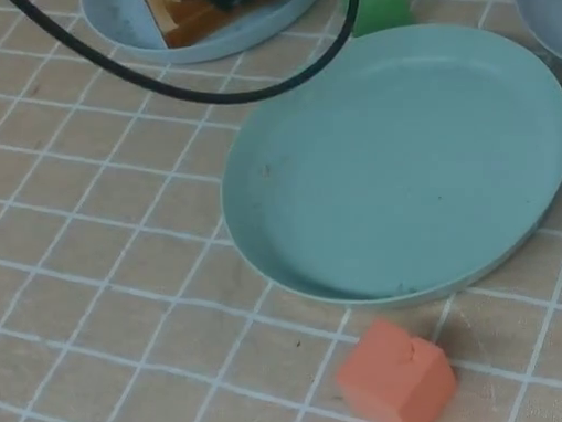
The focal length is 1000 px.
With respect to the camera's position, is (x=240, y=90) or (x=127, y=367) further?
(x=240, y=90)

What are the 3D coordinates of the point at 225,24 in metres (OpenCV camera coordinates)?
(-0.034, -0.118, 0.657)

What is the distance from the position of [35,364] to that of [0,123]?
20.6cm

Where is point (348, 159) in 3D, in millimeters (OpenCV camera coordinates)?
(37, -28, 549)

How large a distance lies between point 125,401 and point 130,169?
0.529 feet

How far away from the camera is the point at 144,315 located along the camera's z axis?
1.754ft

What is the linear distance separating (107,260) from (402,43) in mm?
206

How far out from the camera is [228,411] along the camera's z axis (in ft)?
1.569

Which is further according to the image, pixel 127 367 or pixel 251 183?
pixel 251 183

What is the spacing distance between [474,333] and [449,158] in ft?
0.355

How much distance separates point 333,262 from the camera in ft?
1.671

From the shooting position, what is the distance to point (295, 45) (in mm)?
630

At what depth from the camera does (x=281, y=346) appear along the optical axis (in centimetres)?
49.1

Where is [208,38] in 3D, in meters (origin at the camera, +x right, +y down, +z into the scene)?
(-0.046, -0.110, 0.657)

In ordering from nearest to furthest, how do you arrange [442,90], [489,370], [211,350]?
[489,370] → [211,350] → [442,90]

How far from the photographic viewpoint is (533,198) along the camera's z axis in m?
0.485

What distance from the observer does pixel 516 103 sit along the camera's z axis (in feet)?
1.731

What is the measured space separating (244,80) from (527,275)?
0.239 metres

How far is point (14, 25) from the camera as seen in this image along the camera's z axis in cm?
74.9

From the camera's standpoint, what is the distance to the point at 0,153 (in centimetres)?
66.4

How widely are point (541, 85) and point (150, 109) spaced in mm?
248

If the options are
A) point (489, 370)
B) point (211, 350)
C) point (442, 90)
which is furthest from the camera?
point (442, 90)

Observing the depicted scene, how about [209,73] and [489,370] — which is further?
[209,73]
